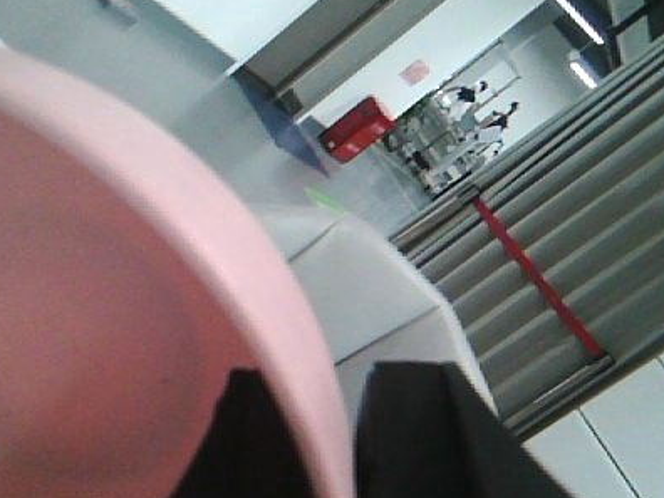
Point column 161, row 294 sits 15 cm from the camera.
From the viewpoint of this photo, point column 389, row 306 is 101 cm away.
Comparing point column 4, row 441 and point column 354, row 455, the smaller distance from the camera belongs to point column 354, row 455.
